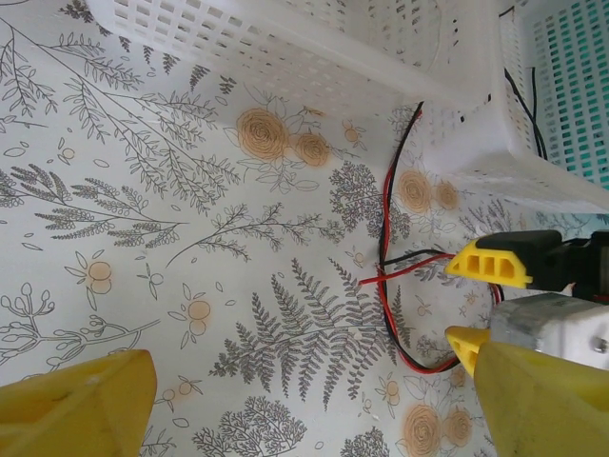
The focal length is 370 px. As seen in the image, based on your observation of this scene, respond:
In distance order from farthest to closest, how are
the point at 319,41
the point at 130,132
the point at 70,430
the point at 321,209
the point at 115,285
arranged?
1. the point at 321,209
2. the point at 130,132
3. the point at 115,285
4. the point at 319,41
5. the point at 70,430

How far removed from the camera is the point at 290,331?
245 millimetres

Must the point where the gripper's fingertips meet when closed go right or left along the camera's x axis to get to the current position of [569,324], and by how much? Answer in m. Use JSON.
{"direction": "right", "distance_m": 0.091}

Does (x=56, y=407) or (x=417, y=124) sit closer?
(x=56, y=407)

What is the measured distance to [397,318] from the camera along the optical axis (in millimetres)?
291

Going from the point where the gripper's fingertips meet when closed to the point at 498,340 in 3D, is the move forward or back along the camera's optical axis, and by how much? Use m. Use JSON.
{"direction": "forward", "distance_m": 0.059}

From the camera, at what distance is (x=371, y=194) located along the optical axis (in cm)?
30.5

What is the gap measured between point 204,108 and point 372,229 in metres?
0.15

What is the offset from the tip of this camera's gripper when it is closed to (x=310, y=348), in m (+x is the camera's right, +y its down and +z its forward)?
(0.000, 0.046, 0.155)

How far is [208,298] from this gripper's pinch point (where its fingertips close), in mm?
144

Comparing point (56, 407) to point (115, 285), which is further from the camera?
point (115, 285)

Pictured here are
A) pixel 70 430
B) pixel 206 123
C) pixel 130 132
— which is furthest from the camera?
pixel 206 123

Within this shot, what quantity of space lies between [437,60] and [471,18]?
32 millimetres

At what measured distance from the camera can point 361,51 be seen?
180 mm

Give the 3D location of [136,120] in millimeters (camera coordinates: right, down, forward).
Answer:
(-105, -66, 225)

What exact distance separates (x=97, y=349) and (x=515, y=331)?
197 millimetres

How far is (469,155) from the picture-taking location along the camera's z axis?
0.28m

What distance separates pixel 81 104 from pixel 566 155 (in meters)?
0.47

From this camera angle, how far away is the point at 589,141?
407 mm

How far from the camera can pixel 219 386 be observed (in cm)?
21.5

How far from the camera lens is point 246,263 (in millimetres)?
240

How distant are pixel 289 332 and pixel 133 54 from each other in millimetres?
204

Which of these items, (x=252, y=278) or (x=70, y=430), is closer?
(x=70, y=430)

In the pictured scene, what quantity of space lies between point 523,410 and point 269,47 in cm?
19.4

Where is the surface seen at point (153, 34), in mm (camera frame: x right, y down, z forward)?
(-90, -113, 214)

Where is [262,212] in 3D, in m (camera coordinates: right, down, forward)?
(-0.031, -0.011, 0.253)

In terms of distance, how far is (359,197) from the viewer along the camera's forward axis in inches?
11.74
